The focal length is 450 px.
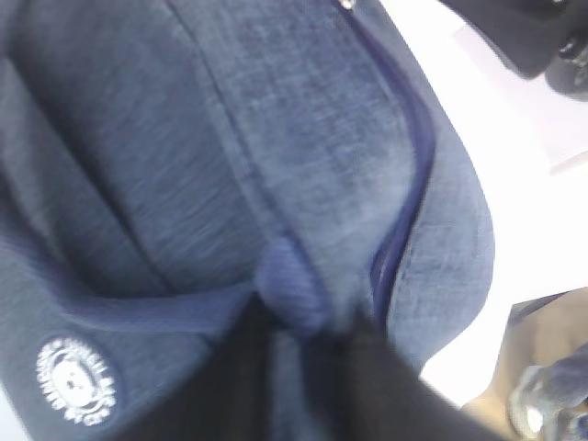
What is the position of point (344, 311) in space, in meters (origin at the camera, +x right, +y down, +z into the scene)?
(0.011, 0.024, 0.102)

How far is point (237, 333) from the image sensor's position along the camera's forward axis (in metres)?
0.09

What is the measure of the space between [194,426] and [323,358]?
0.106 ft

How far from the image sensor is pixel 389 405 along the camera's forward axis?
6.9cm

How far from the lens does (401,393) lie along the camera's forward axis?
0.07 m

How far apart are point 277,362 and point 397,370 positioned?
23mm

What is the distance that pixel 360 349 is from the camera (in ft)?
0.28

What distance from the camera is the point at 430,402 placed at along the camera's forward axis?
0.230 ft

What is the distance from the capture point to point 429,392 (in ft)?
0.24

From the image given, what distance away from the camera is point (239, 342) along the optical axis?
0.09 meters

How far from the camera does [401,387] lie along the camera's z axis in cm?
7.5

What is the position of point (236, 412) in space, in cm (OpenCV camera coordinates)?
(-0.9, 3.1, 6.8)

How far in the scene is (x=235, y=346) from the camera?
89 mm

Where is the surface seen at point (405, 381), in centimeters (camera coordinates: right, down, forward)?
(1.9, 3.0, 7.6)
